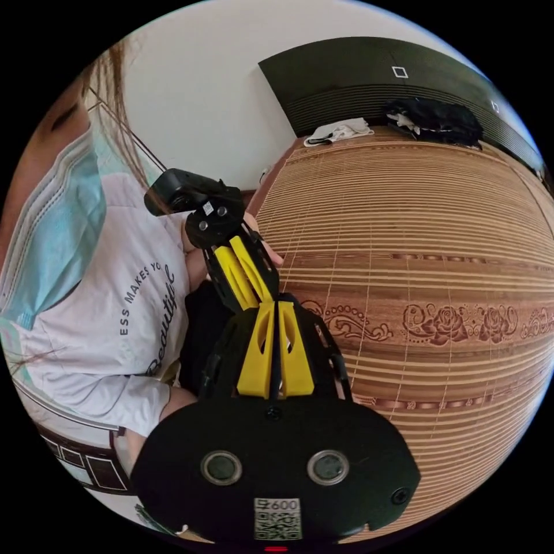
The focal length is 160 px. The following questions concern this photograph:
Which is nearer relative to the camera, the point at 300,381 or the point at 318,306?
the point at 300,381

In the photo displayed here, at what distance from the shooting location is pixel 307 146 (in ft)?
2.327

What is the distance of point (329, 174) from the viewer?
0.496 metres

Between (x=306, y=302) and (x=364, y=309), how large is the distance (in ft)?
0.374

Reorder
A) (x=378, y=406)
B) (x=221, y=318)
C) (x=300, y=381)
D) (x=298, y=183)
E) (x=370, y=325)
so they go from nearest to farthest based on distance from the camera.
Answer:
(x=300, y=381) → (x=378, y=406) → (x=370, y=325) → (x=221, y=318) → (x=298, y=183)

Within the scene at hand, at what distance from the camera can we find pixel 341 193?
1.406 feet

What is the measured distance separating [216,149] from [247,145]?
0.418m

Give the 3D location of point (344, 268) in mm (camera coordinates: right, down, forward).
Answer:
(140, -34, 319)

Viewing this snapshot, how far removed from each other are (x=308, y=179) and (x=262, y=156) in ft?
4.300

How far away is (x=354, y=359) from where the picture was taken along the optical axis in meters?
0.233

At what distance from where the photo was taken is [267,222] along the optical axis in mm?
512

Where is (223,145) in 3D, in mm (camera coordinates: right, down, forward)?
(-585, -1521, 1334)

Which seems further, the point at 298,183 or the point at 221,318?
the point at 298,183

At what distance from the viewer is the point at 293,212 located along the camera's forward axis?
477 mm

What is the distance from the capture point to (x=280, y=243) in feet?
1.441

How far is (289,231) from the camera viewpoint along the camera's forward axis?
0.445 metres

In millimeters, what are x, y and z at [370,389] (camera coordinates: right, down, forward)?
(145, 162, 198)

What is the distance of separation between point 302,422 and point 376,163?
70.8 centimetres

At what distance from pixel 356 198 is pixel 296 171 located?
0.360 meters

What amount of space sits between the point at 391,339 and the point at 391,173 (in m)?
0.509

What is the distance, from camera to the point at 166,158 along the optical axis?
5.037 feet

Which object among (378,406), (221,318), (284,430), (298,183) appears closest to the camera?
(284,430)

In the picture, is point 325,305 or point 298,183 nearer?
point 325,305
